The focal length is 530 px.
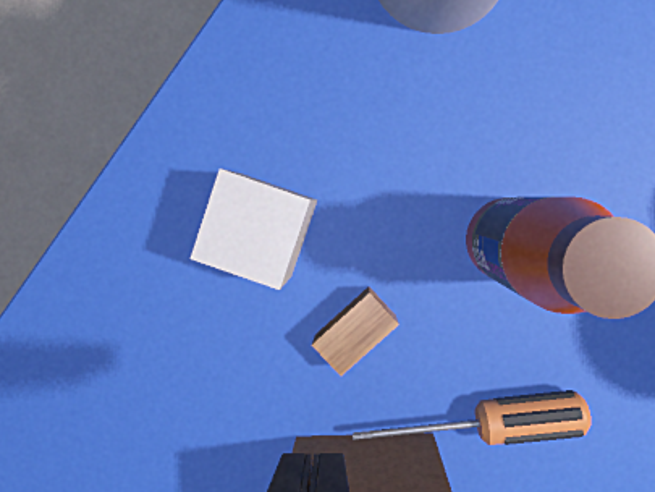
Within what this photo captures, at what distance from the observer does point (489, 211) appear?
0.795 feet

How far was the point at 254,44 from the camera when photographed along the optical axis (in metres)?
0.265

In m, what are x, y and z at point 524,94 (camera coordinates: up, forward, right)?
(0.075, 0.259, 0.097)

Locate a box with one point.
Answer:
(393,479)

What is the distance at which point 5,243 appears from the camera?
96.0cm

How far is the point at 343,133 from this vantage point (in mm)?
266

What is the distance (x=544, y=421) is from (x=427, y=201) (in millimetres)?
118

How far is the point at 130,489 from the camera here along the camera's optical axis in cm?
28.9

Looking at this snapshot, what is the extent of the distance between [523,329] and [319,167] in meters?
0.132

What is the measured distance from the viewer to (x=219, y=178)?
0.230 meters

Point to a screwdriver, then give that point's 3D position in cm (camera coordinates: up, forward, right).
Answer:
[515,419], at (-8.2, 25.1, 8.8)

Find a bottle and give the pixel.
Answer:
(568, 254)

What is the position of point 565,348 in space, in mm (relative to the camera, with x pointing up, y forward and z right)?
(-52, 269, 121)

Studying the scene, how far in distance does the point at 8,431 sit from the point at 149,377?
0.082 meters

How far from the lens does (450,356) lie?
0.273 meters

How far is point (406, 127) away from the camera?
0.866ft

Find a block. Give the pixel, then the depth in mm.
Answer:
(354, 330), 254 mm
